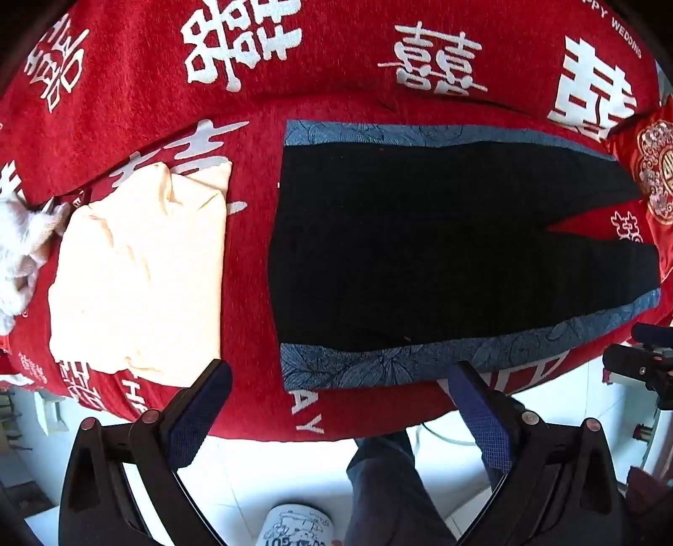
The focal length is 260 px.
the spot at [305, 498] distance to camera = 68.4 cm
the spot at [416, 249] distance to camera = 27.0 cm
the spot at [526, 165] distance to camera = 28.5 cm
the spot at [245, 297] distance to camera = 28.2 cm
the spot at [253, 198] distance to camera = 30.9 cm
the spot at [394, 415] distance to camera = 27.5 cm
